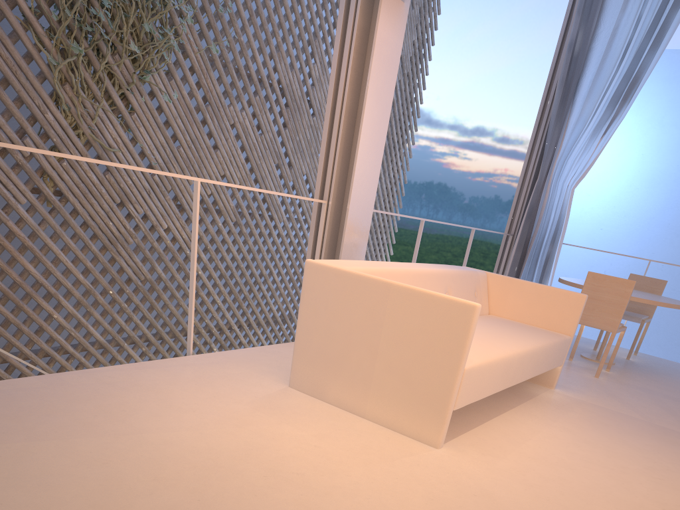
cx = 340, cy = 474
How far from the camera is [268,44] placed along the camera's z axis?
11.0 feet

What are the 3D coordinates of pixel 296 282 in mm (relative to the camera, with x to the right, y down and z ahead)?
(-363, -1604, 4561)

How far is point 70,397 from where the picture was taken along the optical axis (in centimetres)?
124

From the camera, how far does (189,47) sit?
2.87 metres

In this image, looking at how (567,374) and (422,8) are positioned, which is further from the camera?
(422,8)

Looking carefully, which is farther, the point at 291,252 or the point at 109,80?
the point at 291,252

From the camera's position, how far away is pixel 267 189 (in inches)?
149

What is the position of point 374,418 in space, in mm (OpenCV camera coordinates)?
(89, -148, 1423)

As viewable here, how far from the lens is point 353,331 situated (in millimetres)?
1389

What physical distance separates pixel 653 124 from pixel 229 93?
23.8ft

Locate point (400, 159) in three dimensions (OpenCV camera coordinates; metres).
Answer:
(0.59, -3.06, 5.32)

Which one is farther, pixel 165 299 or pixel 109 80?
pixel 165 299

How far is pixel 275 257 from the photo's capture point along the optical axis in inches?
162

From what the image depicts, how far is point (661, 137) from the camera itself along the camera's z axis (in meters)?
7.67

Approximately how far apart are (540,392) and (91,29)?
2.46m

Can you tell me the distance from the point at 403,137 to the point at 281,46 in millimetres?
2006

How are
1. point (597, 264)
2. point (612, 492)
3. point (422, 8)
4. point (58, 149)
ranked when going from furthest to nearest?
point (597, 264) > point (422, 8) > point (58, 149) > point (612, 492)

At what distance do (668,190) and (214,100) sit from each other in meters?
7.37

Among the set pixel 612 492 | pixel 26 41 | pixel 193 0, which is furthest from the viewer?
pixel 193 0

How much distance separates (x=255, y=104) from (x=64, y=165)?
4.71 feet

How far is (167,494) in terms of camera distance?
3.10 ft

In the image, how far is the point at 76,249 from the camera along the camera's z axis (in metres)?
2.73

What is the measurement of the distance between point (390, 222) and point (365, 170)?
12.9ft
